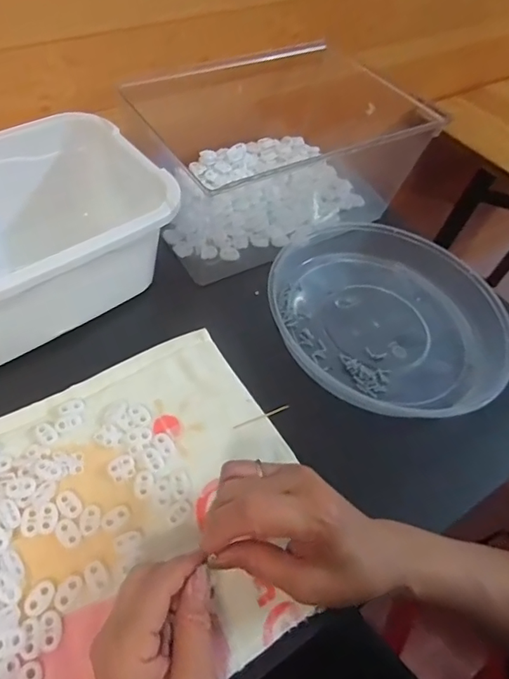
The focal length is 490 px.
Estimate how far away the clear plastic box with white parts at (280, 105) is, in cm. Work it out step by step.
Edge pixels: (180, 203), (444, 119)
Physical size ~ 33.5 cm
Size in the image = sqrt((444 - 180)**2 + (203 - 119)**2) = 277 px
Depth = focal length * physical size / size in the image = 490 * 33.5 / 277 = 59.3 cm
